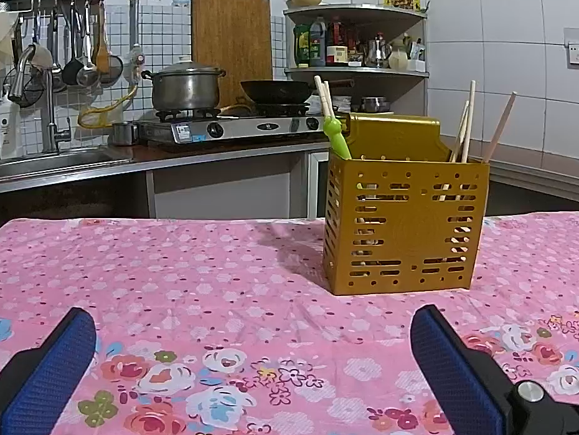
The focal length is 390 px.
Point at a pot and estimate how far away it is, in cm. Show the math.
Pixel: (186, 87)
Opposite edges: (152, 91), (218, 86)
Apparent size = sqrt((218 - 152)^2 + (91 - 86)^2) = 66 px
Actual size ≈ 23.2 cm
Distance from the camera = focal length * actual size / apparent size = 390 * 23.2 / 66 = 137.1 cm
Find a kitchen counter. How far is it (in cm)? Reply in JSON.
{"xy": [127, 168], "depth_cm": 99.8}
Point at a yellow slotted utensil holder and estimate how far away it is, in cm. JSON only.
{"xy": [404, 227], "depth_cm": 33.2}
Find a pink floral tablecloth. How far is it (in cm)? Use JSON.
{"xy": [189, 293], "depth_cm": 34.8}
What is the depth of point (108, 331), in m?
0.281
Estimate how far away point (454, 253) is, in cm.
33.8
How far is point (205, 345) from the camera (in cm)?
27.3
